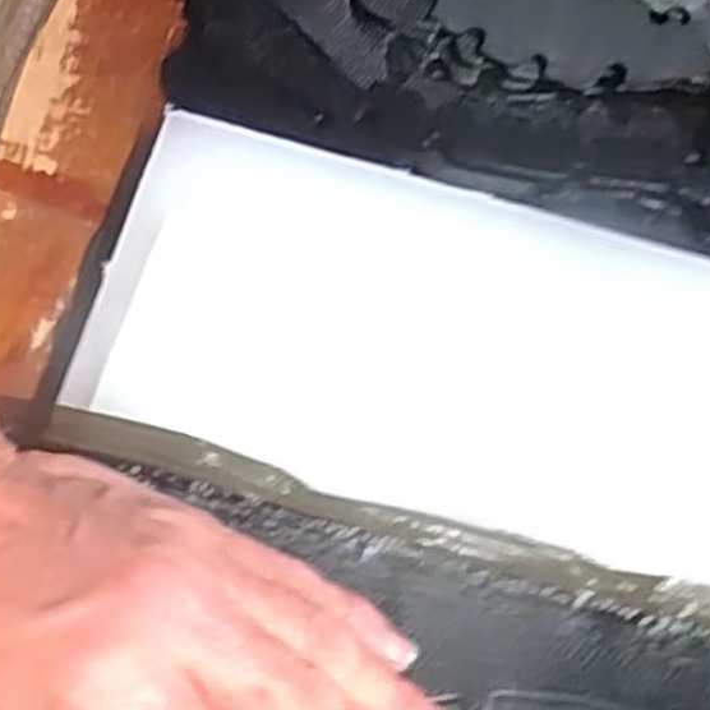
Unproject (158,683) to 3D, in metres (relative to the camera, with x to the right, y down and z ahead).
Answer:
(-0.045, 0.075, 0.225)

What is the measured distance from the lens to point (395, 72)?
0.39 m

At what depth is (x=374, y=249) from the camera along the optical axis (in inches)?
14.38

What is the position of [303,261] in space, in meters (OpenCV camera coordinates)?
(-0.020, -0.033, 0.363)

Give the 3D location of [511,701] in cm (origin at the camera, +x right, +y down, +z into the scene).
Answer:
(4.2, 9.8, 29.1)

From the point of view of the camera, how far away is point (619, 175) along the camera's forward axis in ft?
1.25

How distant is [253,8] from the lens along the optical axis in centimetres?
38.4

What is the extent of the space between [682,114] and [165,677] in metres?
0.29

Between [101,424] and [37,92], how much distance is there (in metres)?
0.16

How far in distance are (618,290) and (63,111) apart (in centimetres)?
21.8

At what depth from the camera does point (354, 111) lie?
0.38m

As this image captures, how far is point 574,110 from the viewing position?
393mm

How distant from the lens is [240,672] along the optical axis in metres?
0.24

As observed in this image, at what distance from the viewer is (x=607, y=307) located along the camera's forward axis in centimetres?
37.1

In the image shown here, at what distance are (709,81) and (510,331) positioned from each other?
0.402ft

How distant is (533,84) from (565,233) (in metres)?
0.07

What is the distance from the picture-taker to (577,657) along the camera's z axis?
0.30 meters
